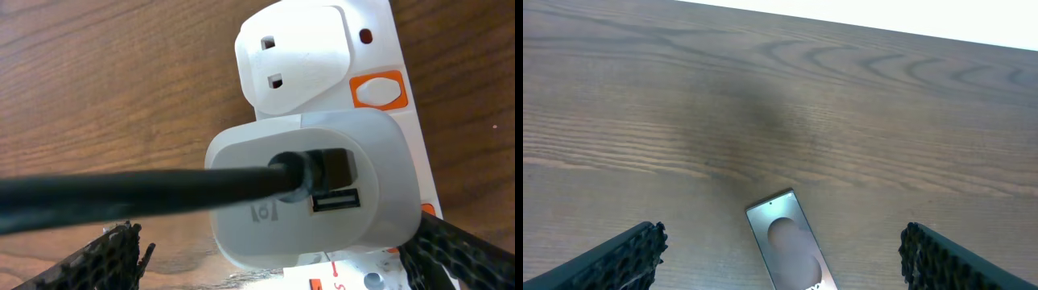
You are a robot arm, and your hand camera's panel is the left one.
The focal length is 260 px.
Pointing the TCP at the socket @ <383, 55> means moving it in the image up.
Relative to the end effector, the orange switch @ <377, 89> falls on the right.
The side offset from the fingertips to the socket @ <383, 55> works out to two inches to the right.
